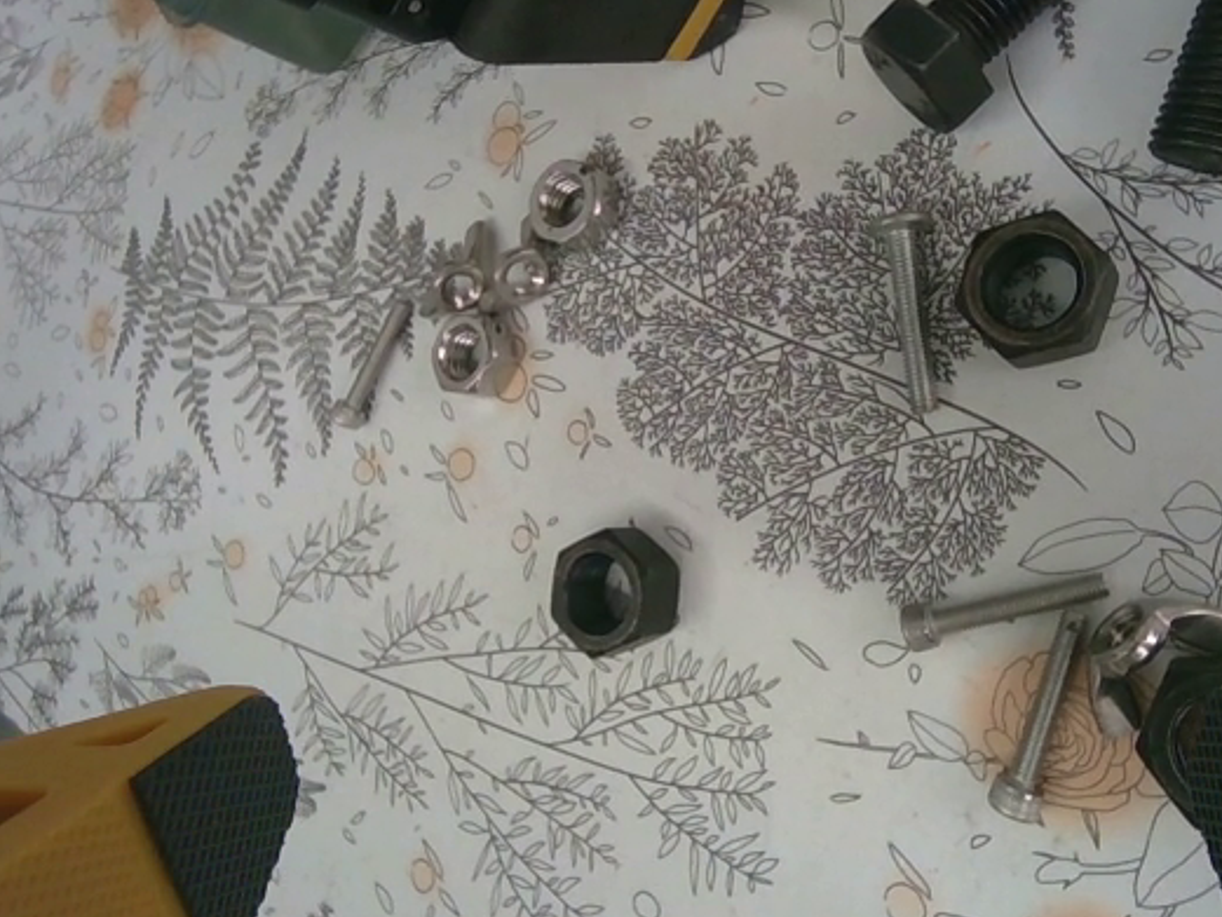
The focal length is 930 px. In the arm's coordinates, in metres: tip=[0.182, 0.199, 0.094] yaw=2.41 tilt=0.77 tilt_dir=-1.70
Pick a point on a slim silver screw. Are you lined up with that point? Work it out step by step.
Slim silver screw: at (1014, 798)
Where the gripper would land if it went straight down: (967, 649)
Offset right in the picture ~ 0.009 m
Offset up in the picture ~ -0.023 m
Picture right, in the arm's axes = (cos(yaw), sin(yaw)) = (cos(2.41), sin(2.41)) = (-0.744, 0.668)
Picture up, in the arm's axes = (-sin(yaw), cos(yaw)) = (-0.668, -0.744)
Move = offset right * picture right + offset up * picture up = 0.009 * (-0.744, 0.668) + (-0.023) * (-0.668, -0.744) = (0.009, 0.023) m
Goal = tip + move = (0.182, 0.199) + (0.009, 0.023) = (0.191, 0.222) m
Distance to move = sqrt(0.009**2 + 0.023**2) = 0.025 m
Lined up (within 0.02 m)? 0.025 >= 0.02, so no
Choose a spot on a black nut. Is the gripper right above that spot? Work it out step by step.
Black nut: at (613, 603)
Where the gripper would land if it went straight down: (967, 649)
Offset right in the picture ~ -0.075 m
Offset up in the picture ~ 0.006 m
Picture right, in the arm's axes = (cos(yaw), sin(yaw)) = (cos(2.41), sin(2.41)) = (-0.744, 0.668)
Picture up, in the arm's axes = (-sin(yaw), cos(yaw)) = (-0.668, -0.744)
Move = offset right * picture right + offset up * picture up = -0.075 * (-0.744, 0.668) + 0.006 * (-0.668, -0.744) = (0.052, -0.055) m
Goal = tip + move = (0.182, 0.199) + (0.052, -0.055) = (0.234, 0.144) m
Distance to move = sqrt(0.052**2 + (-0.055)**2) = 0.076 m
Lined up (within 0.02 m)? 0.076 >= 0.02, so no
